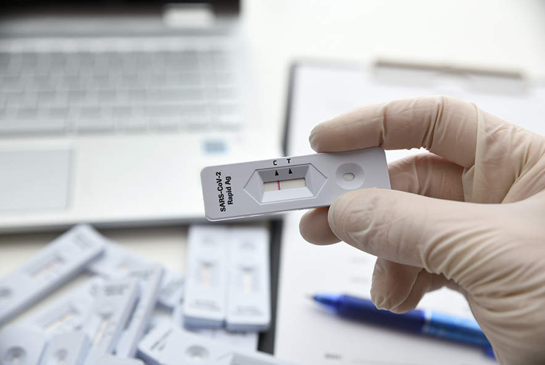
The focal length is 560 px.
Quick one: is the white plastic test cassette at (289, 182) under 0.3 in wide? (yes/no)
No.
What depth does the camera see the white plastic test cassette at (289, 182) at? Round it. Reply in plain English.
The range from the camera to the white plastic test cassette at (289, 182) is 8 in.
Let me know the length of the white plastic test cassette at (289, 182). Round it. Reply in plain English.
The maximum extent of the white plastic test cassette at (289, 182) is roughly 3 in.
